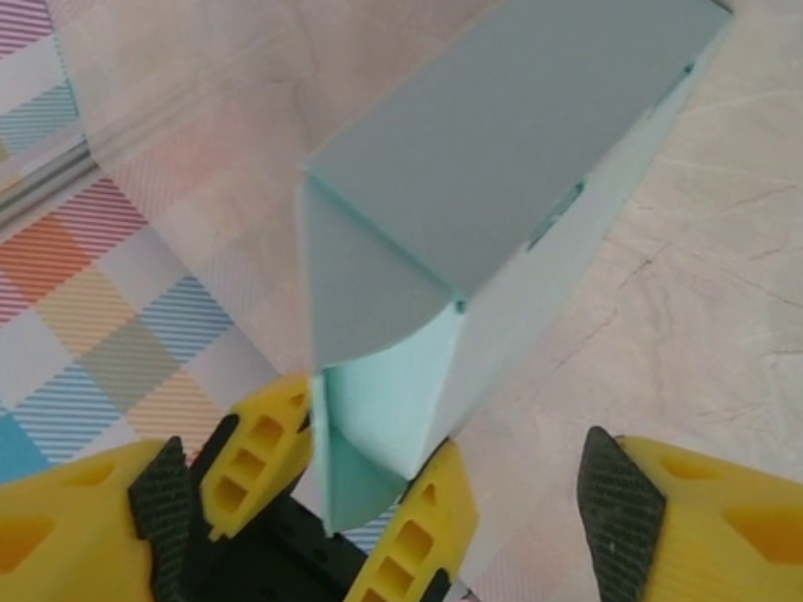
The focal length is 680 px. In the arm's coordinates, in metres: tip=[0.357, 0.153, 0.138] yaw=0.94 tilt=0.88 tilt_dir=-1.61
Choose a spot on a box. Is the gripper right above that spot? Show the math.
Box: pixel (520, 129)
Spot straight below the gripper: (796, 46)
Gap right in the picture ~ -0.027 m
Gap up in the picture ~ 0.000 m
Picture right, in the arm's axes = (cos(yaw), sin(yaw)) = (cos(0.94), sin(0.94)) = (0.590, 0.808)
Picture up, in the arm's axes = (-sin(yaw), cos(yaw)) = (-0.808, 0.590)
Move = gap right * picture right + gap up * picture up = -0.027 * (0.590, 0.808) + 0.000 * (-0.808, 0.590) = (-0.016, -0.022) m
New position = tip + move = (0.357, 0.153) + (-0.016, -0.022) = (0.341, 0.131) m
Length of the move = sqrt((-0.016)**2 + (-0.022)**2) = 0.027 m
Lined up (within 0.02 m)? 0.027 >= 0.02, so no
